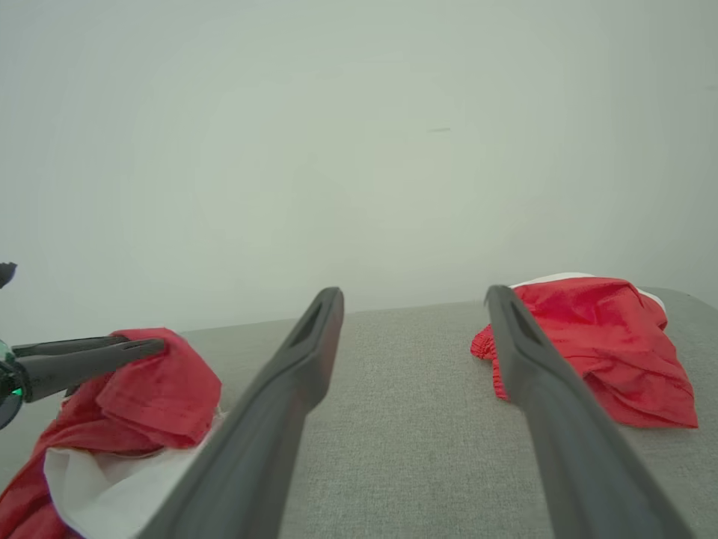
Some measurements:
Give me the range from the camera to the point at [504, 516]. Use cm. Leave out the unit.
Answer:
20.9
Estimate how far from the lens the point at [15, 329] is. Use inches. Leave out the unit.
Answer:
31.3
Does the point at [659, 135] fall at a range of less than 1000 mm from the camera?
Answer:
yes
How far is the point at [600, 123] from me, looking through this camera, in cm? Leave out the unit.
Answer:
49.6
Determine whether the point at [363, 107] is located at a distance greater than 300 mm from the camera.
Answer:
yes
